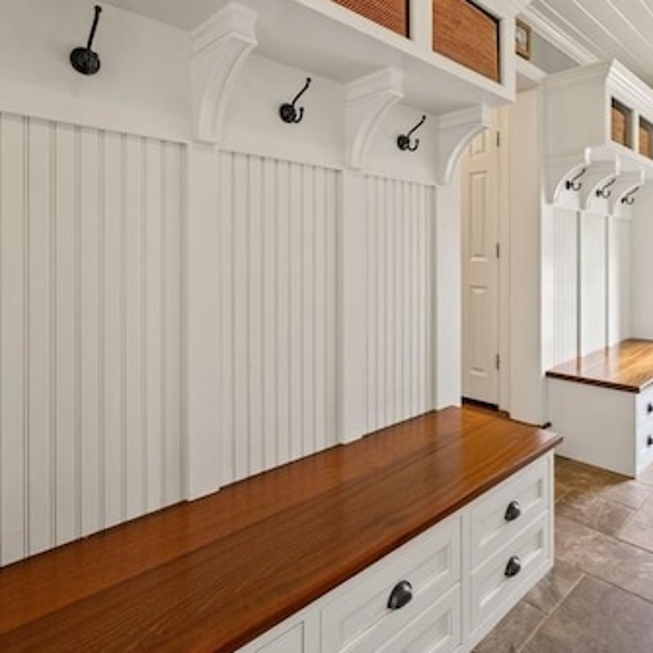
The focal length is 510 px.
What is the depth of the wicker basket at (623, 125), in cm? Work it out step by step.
Edge pixels: (621, 102), (621, 145)
Physical size ≈ 26.7 cm
Apparent size = 145 - 102 = 43 px
Depth = focal length × physical size / apparent size = 510 × 26.7 / 43 = 316.7 cm
